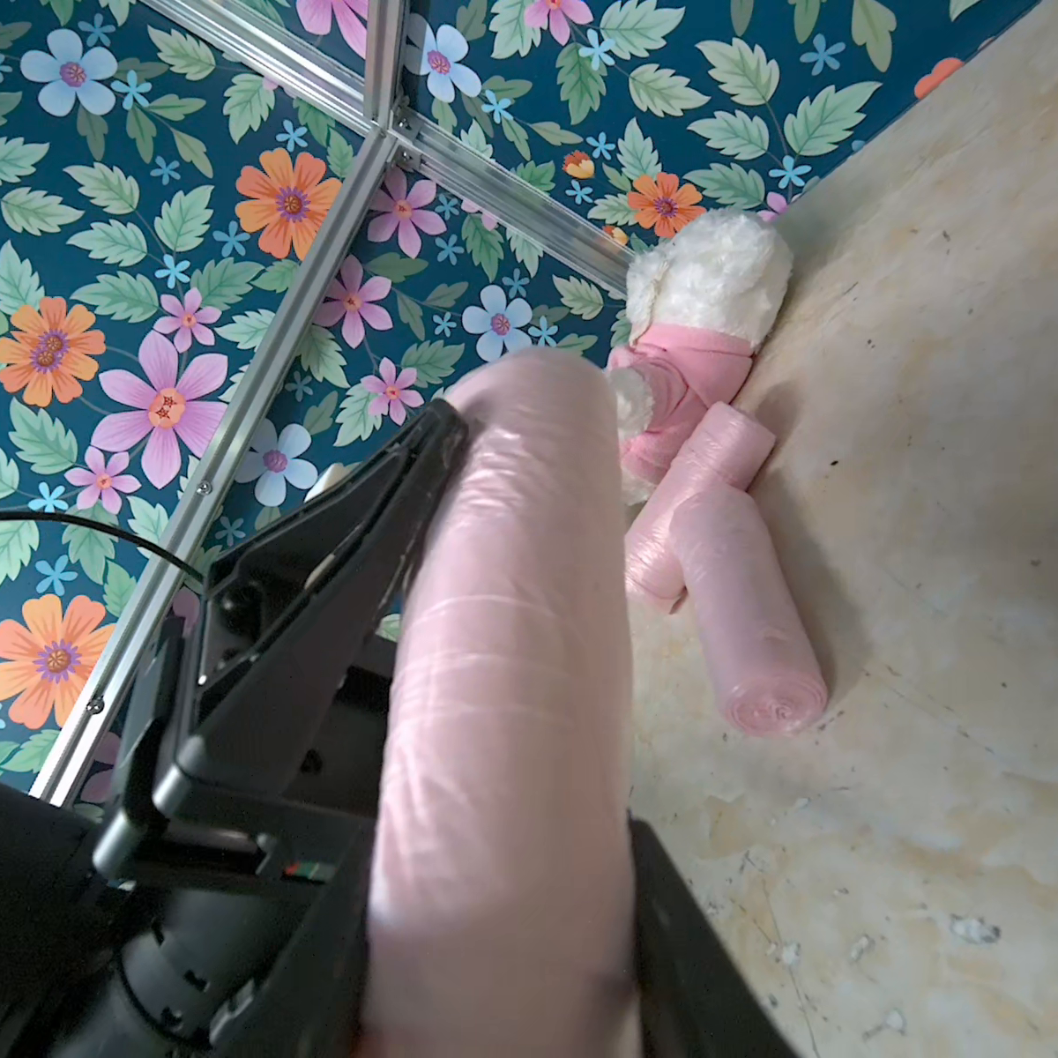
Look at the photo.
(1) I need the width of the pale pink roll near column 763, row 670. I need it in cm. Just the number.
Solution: 5
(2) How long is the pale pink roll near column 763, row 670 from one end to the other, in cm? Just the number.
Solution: 14
